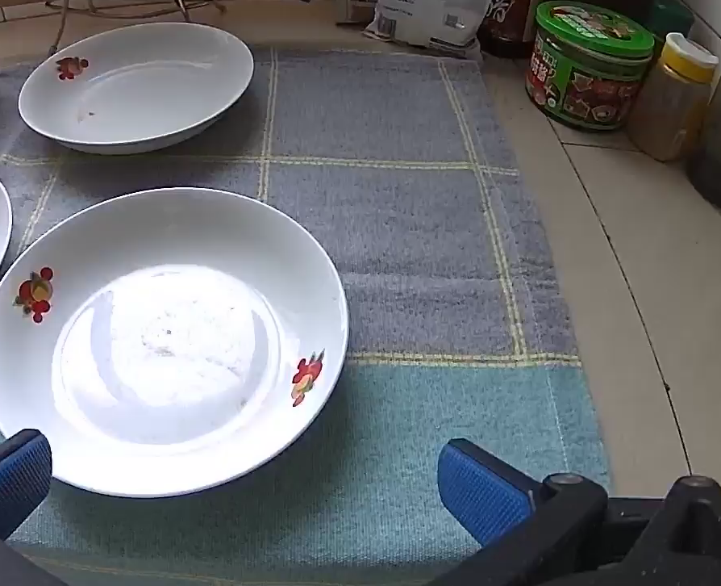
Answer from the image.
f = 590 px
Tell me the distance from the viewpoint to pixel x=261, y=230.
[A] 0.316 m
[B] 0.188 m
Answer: A
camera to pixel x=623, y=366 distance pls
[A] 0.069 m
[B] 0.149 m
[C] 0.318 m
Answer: C
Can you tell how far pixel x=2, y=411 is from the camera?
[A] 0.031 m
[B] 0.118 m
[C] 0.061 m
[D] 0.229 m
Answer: D
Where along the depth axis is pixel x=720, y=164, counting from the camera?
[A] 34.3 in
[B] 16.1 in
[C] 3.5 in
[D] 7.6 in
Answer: B
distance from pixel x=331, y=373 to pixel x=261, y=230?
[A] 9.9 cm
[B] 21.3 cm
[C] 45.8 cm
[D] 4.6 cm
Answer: A
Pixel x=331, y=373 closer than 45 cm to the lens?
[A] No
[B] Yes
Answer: B
